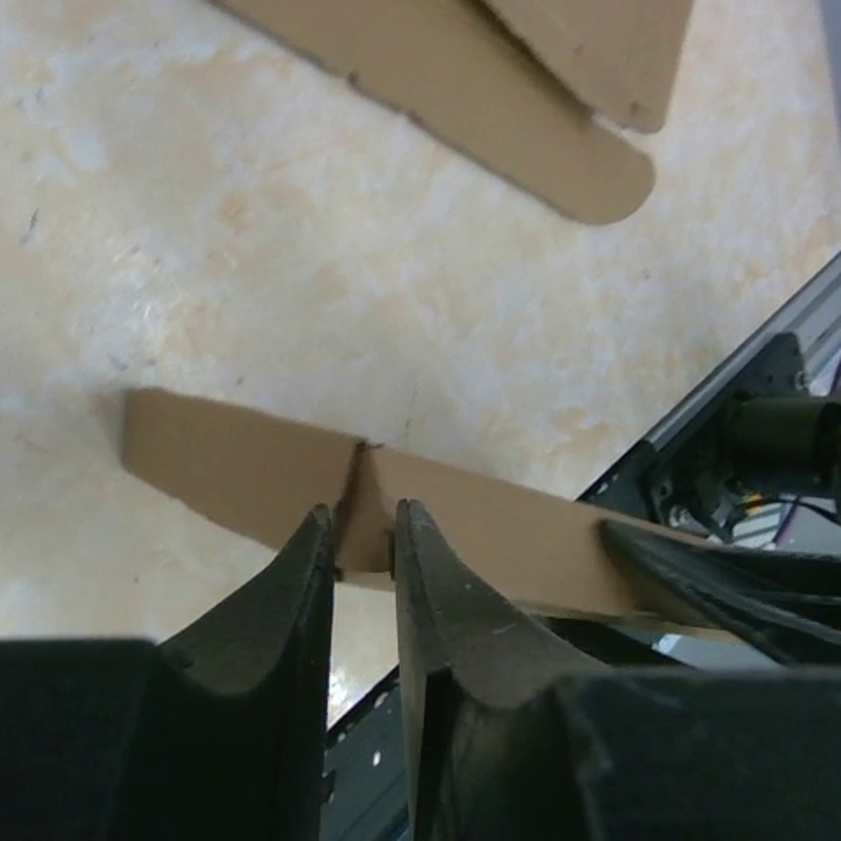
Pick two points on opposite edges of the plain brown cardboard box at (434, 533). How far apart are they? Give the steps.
Real size ≈ 18.3 cm
Opposite edges: (123, 441), (686, 608)
Size in the image = √((686 - 123)² + (608 - 441)²) = 587 px
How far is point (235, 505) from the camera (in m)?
0.20
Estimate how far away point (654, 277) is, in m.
0.45
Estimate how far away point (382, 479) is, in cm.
15.8
